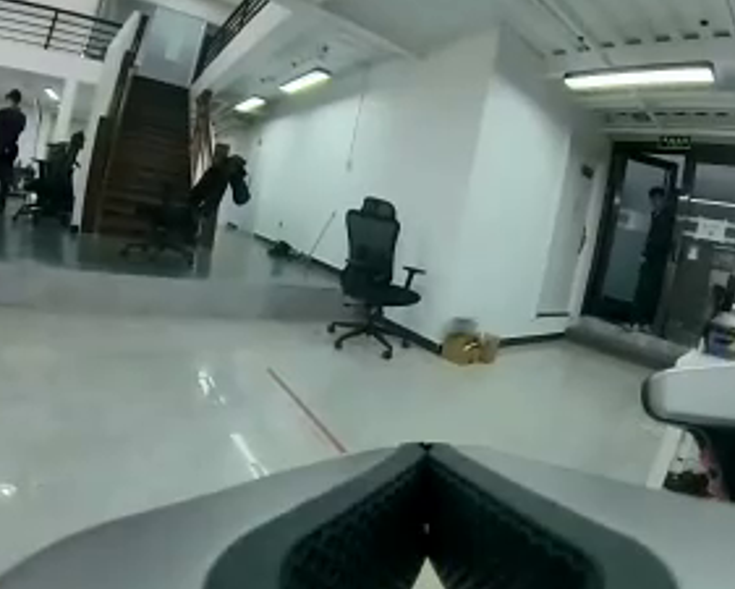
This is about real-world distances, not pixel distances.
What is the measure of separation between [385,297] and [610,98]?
301.8 centimetres

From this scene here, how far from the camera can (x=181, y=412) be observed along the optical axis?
169.9 cm

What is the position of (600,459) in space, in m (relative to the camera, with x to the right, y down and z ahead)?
(1.173, 0.879, 1.763)

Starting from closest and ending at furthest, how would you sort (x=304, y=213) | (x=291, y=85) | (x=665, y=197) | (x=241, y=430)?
(x=241, y=430) → (x=665, y=197) → (x=291, y=85) → (x=304, y=213)

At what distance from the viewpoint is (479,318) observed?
334.3 cm

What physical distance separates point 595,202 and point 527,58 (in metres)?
2.059

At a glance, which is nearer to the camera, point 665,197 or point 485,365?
point 485,365

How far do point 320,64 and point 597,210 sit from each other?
3944 millimetres

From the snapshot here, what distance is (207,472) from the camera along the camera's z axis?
1352mm

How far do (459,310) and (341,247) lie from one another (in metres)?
1.750

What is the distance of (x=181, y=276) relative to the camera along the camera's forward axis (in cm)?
300.9

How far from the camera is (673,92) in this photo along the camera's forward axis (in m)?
2.665

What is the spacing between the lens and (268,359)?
2487 millimetres

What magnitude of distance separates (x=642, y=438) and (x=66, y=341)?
3442 mm

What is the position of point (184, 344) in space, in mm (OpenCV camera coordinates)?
(-1166, 325, 2442)

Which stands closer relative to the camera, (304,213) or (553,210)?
(553,210)

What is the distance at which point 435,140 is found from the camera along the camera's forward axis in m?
3.255

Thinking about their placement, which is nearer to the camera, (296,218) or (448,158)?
(448,158)

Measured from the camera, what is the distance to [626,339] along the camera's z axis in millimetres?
3915

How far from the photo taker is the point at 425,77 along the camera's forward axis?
3.378 m

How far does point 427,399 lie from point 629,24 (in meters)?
3.043

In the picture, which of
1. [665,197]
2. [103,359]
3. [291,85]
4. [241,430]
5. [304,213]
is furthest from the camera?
[304,213]

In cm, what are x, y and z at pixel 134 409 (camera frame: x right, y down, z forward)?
(-102.4, 51.3, 161.9)
